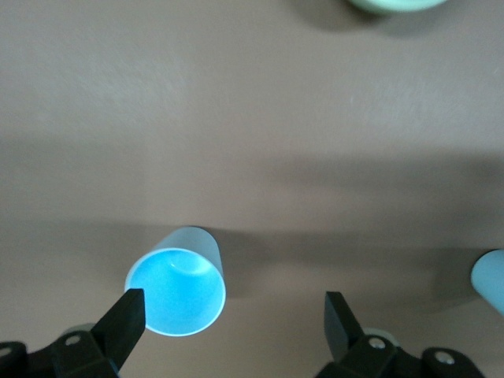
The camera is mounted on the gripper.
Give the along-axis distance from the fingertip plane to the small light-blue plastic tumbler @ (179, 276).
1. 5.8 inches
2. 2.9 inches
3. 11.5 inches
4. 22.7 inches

1

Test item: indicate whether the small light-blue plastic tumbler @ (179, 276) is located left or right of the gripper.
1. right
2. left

2

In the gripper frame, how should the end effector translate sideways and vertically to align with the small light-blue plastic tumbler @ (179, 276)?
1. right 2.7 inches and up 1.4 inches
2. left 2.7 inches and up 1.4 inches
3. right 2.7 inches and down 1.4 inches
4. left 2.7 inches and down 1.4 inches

4

